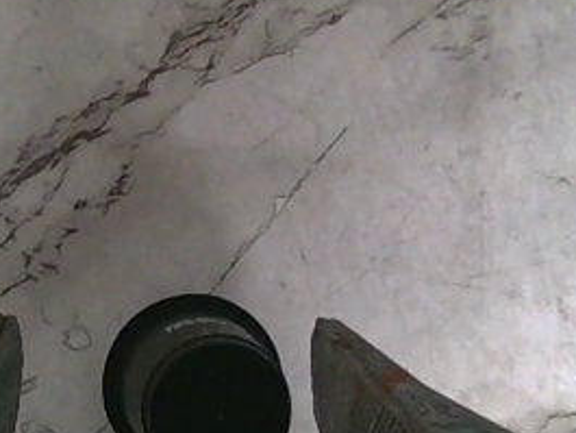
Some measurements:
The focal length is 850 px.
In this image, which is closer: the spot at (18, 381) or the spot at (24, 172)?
the spot at (18, 381)
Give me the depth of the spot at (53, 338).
17.6 cm
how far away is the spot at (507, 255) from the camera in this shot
19.9 cm
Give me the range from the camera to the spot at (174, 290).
18.2 cm
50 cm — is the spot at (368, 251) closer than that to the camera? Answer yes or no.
yes
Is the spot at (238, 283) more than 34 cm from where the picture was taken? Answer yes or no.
no
